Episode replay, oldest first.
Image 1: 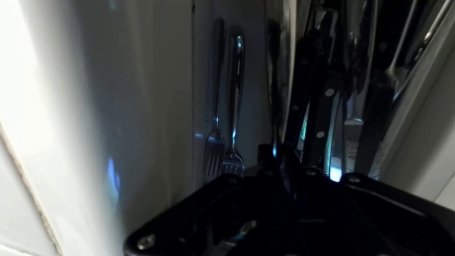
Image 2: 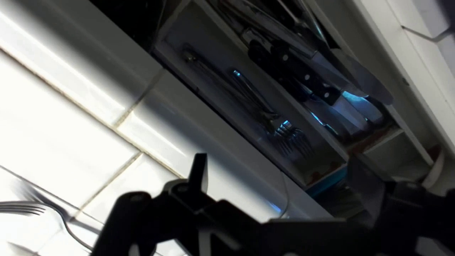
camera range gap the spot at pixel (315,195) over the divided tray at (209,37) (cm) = 10.8
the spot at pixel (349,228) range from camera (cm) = 9.2
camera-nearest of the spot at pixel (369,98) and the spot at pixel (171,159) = spot at pixel (171,159)
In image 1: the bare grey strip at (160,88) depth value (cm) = 8.1
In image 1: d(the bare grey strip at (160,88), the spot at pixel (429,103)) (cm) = 21.2
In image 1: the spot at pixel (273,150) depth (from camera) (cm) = 16.6
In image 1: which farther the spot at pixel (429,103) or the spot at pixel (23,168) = spot at pixel (429,103)
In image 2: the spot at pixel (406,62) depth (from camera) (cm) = 25.7
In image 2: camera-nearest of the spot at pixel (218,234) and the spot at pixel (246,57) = spot at pixel (218,234)
